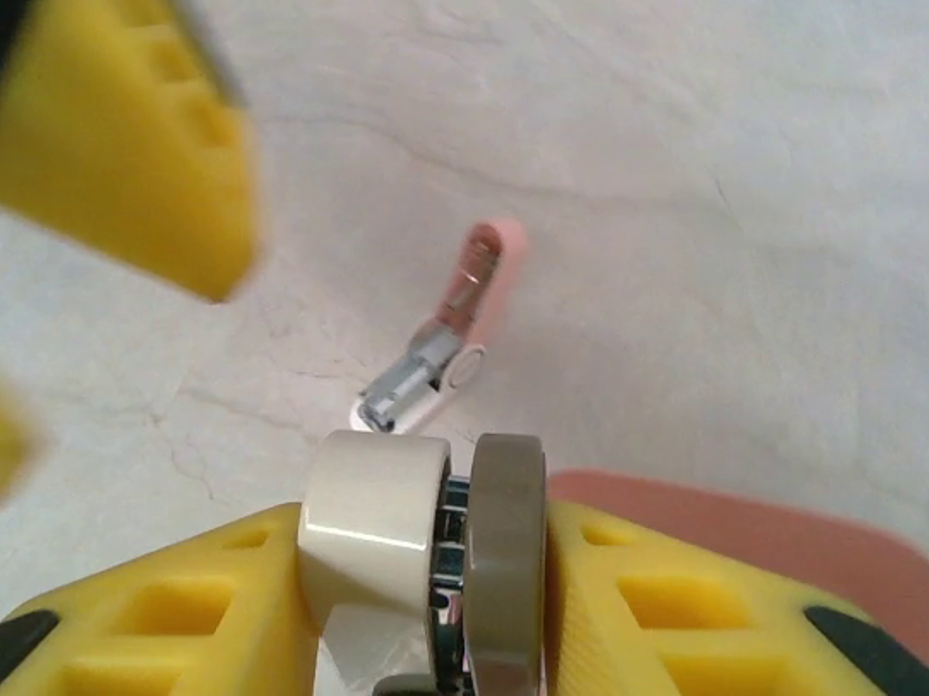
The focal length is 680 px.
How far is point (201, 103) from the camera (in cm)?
12.3
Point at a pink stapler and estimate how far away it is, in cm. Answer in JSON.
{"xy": [408, 395], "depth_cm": 29.0}
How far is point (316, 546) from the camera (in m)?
0.076
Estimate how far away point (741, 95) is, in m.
0.401
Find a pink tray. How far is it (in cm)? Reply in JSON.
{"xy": [851, 559], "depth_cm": 22.0}
